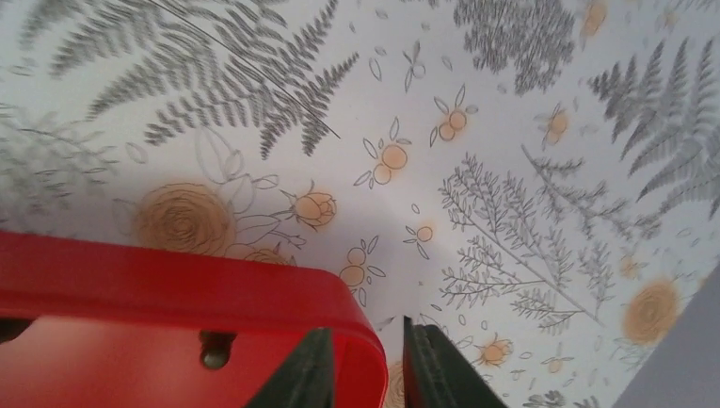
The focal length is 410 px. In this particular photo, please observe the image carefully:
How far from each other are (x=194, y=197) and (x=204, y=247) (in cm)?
2.2

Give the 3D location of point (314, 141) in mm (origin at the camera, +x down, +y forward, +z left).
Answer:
(-28, 181, 20)

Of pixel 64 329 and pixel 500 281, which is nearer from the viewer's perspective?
pixel 64 329

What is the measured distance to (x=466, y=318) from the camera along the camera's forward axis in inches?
8.75

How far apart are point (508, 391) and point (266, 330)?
179 millimetres

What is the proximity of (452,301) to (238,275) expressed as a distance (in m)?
0.115

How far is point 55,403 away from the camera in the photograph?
172 mm

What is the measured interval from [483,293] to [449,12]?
14.5cm

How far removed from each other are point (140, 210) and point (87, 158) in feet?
0.090

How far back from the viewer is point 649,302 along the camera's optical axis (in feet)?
0.853

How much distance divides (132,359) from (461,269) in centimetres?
16.2

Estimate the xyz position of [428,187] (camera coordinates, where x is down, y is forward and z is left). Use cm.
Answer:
(-0.8, 20.1, -3.4)

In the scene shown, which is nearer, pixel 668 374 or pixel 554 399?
pixel 554 399

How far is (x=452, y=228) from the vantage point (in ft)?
0.685

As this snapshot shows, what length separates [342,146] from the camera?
18.5cm

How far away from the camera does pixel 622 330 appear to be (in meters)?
0.258

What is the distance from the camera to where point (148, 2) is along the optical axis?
15.4 cm

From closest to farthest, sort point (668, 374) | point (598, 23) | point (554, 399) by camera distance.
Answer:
point (598, 23)
point (554, 399)
point (668, 374)

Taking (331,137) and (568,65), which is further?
(568,65)

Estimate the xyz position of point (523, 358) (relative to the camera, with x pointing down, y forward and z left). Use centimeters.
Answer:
(9.3, 23.9, -9.8)

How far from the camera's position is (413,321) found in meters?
0.214

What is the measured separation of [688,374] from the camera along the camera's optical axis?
28.0cm

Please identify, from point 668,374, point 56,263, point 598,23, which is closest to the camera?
point 56,263
